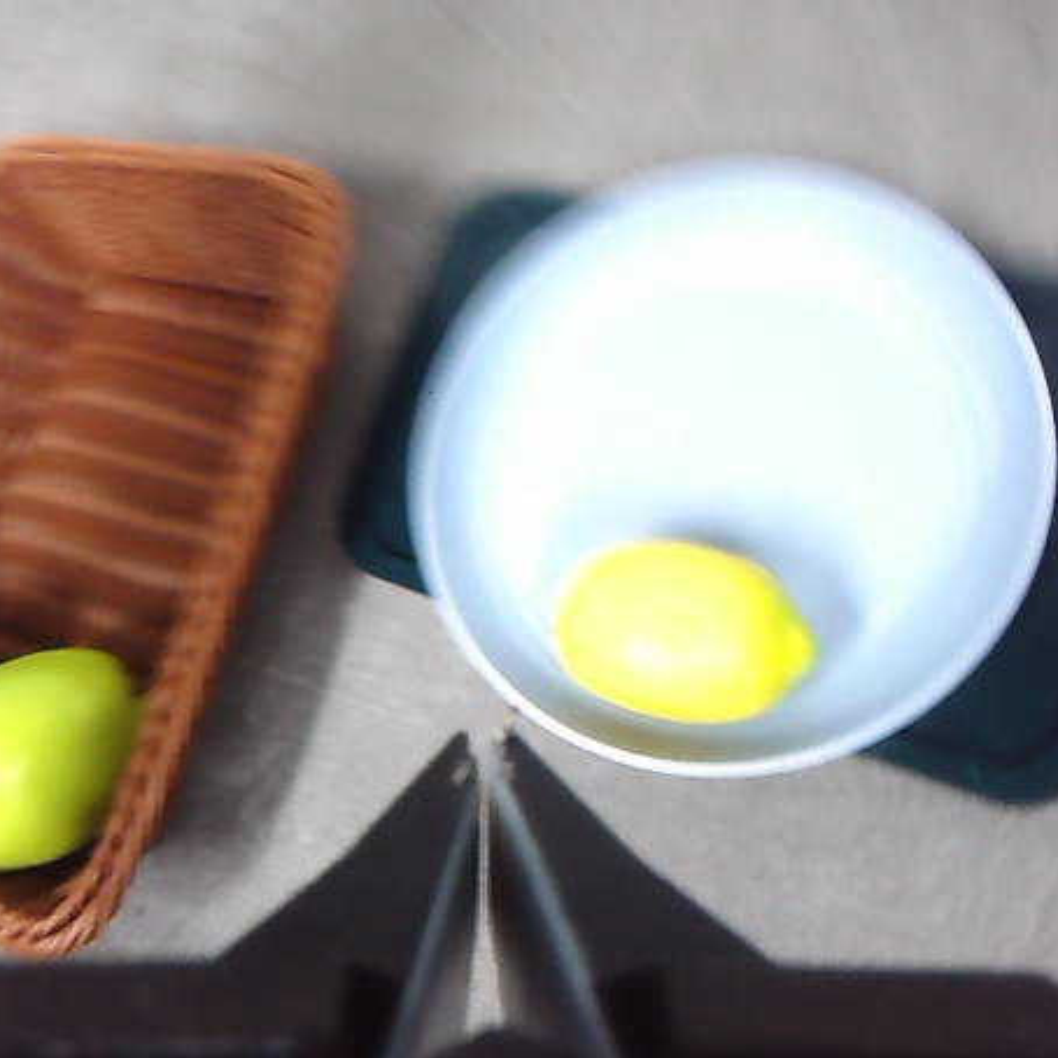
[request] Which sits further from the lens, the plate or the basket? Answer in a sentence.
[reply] The farther one is the basket.
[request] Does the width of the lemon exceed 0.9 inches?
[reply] yep
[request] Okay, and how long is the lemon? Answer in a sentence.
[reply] I'd put the lemon at 2.9 inches.
